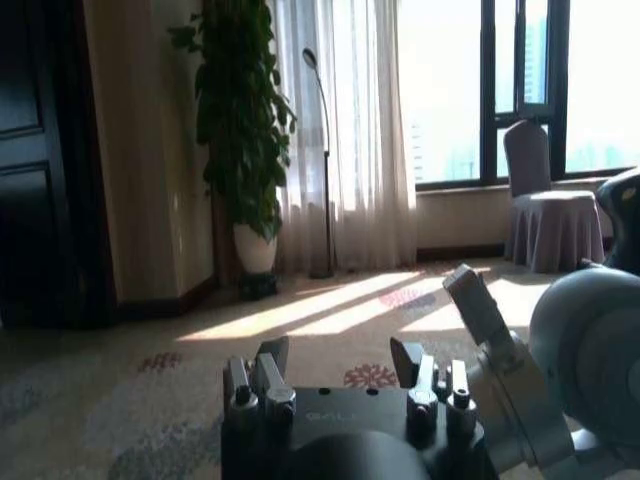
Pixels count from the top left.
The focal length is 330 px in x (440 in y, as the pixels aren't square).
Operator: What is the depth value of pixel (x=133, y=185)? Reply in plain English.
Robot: In this image, the depth of pixel (x=133, y=185) is roughly 206.6 centimeters.
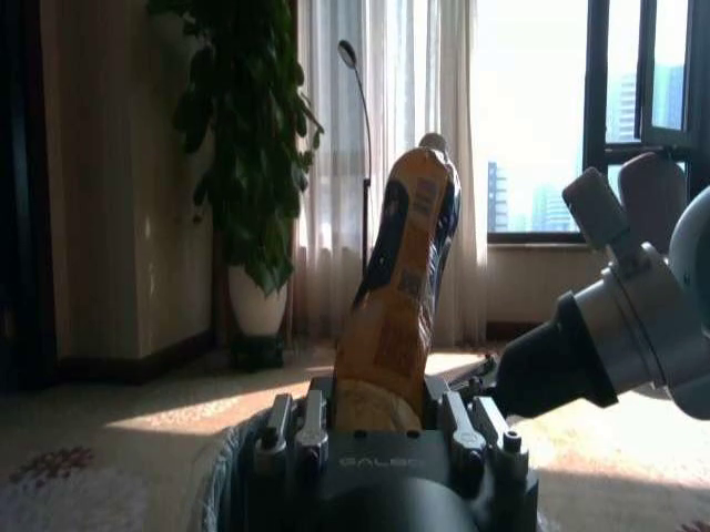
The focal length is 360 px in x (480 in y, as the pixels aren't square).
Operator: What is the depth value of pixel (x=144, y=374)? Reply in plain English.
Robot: In this image, the depth of pixel (x=144, y=374) is roughly 171.3 centimeters.
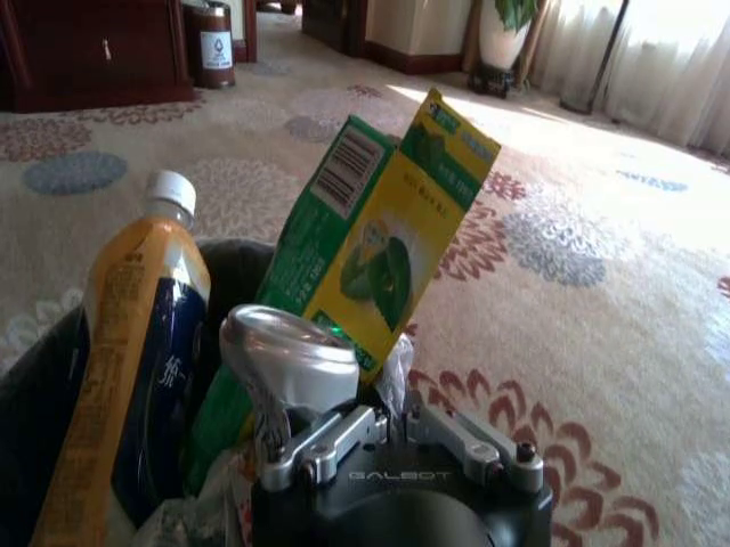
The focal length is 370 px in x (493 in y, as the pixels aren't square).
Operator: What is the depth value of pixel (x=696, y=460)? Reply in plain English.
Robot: In this image, the depth of pixel (x=696, y=460) is roughly 66.2 centimeters.
